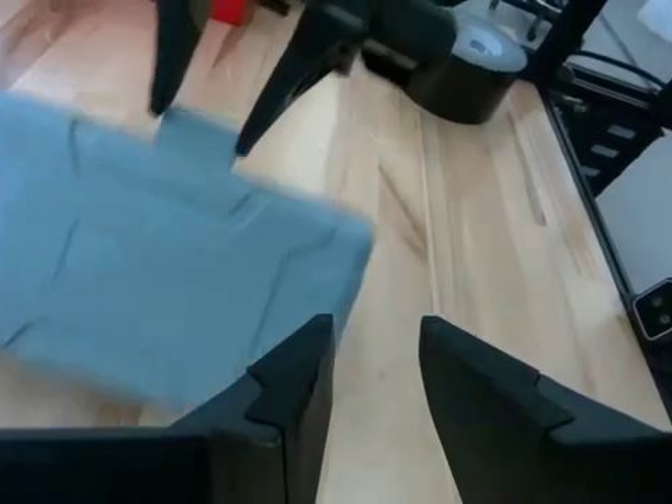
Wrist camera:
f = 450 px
Which is further into the scene, point 538,125 or point 172,41? Answer in a sentence.
Answer: Point 538,125, it's more distant.
Which is farther away in this picture, point 401,59 or point 594,322? Answer in a sentence.
Answer: It would be point 594,322.
How far is point 17,262 from where the picture was taken? Roughly is fine. Answer in a sentence.
Answer: The camera is 20 centimetres from point 17,262.
Tell me how far it is between point 401,59 and point 17,262. Roughly is fine. Tell me briefly.
Answer: Roughly 20 centimetres in a straight line.
depth of point 49,237
Roughly is fine. Answer in a sentence.
Answer: Its depth is about 20 centimetres.
Where along the depth axis is point 413,398, counting from the camera? Roughly is fine. Tell me briefly.
Answer: Around 30 centimetres.
Compute the norm of the vector from point 413,398 to point 538,125. Roughly is fine. Answer in a sentence.
Answer: It comes to 45 centimetres.
